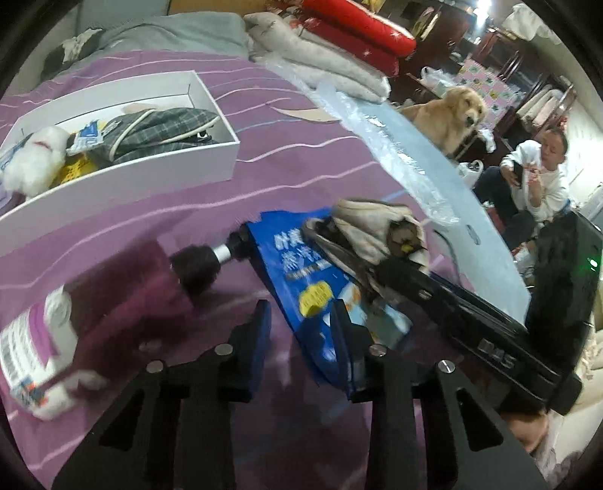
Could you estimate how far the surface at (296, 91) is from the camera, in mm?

~290 mm

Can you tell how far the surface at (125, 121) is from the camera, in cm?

~11.5 cm

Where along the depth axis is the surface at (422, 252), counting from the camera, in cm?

~14.0 cm

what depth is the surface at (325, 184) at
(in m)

~0.204 m

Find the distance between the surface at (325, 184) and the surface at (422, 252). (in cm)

~10.6 cm

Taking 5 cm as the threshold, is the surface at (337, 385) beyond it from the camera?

yes

